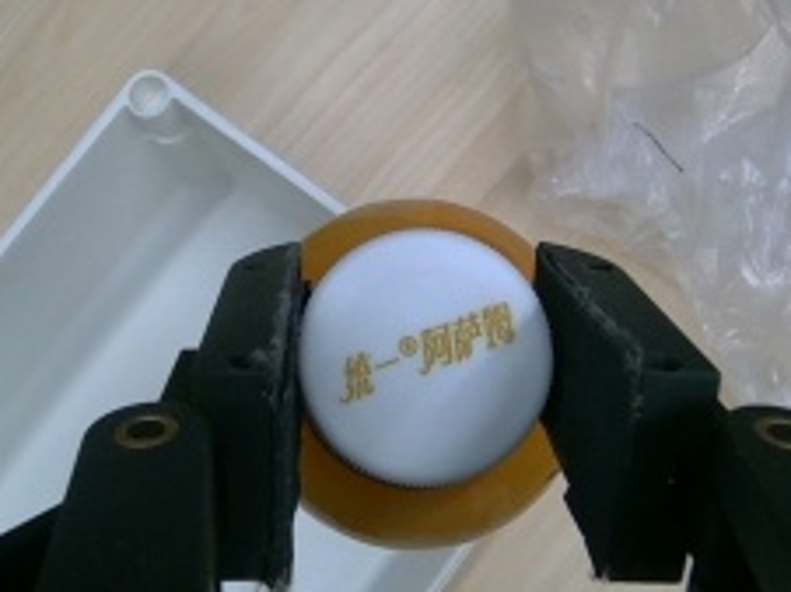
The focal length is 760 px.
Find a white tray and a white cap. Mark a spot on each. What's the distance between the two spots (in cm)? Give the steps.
White tray: at (57, 338), depth: about 35.3 cm
White cap: at (428, 359), depth: about 9.1 cm
Difference across the image: about 14.9 cm
Depth difference = 35.3 - 9.1 = 26.2 cm
Straight-line distance = sqrt(difference across the image^2 + depth difference^2) = sqrt(14.9^2 + 26.2^2) = 30.1 cm
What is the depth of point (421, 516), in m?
0.098
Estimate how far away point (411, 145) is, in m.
0.361
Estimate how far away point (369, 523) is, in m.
0.098
